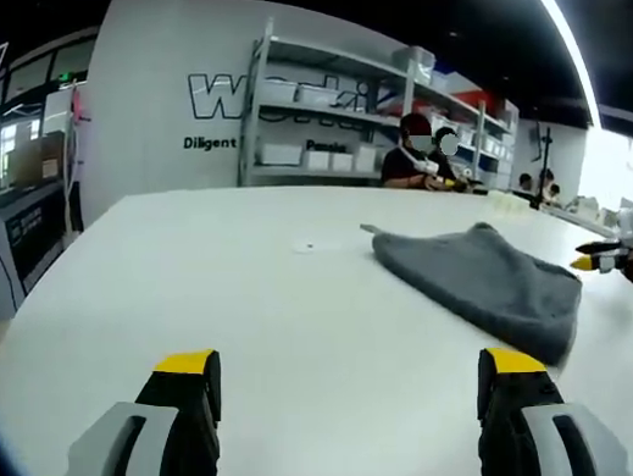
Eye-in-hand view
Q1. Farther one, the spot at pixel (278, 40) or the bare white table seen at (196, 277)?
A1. The spot at pixel (278, 40)

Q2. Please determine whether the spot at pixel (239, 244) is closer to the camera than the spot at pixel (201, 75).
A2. Yes

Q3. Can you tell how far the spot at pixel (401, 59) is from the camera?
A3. ~2369 mm

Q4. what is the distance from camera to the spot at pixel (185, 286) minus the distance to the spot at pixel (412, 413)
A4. ~139 mm

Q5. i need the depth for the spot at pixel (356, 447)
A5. ~121 mm

